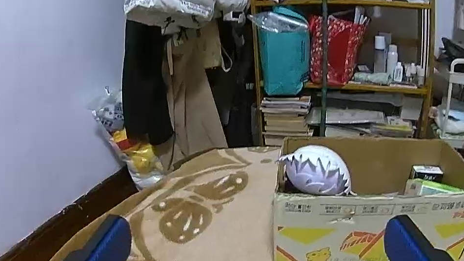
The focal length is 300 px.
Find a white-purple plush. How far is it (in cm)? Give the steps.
Location: (316, 171)
Endpoints: (284, 170), (348, 170)
Size in the image = 348 - 284 = 64 px
Physical size ≈ 6.2 cm
Distance = focal length · physical size / size in the image = 300 · 6.2 / 64 = 29.1 cm
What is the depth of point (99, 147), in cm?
114.8
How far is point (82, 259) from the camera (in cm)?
7.4
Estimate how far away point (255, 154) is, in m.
0.656
